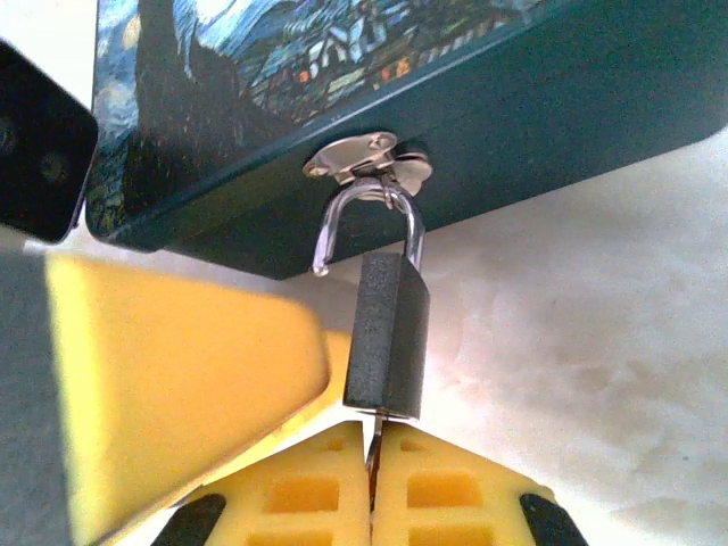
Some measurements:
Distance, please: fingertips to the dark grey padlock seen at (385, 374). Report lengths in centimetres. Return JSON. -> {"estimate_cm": 2.5}
